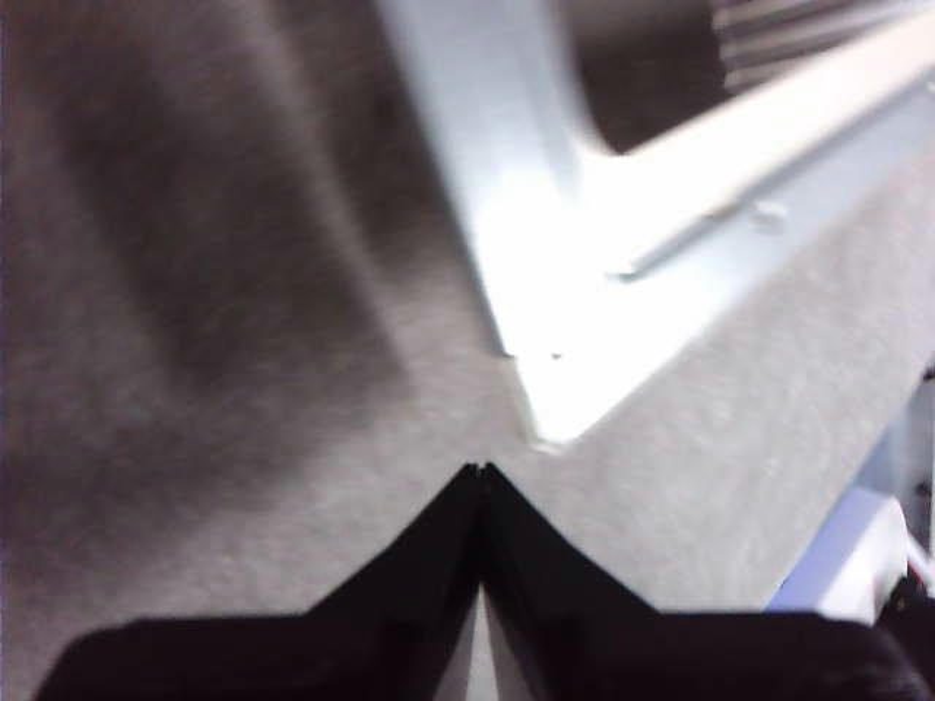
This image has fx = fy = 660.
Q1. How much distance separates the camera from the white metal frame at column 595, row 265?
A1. 124 millimetres

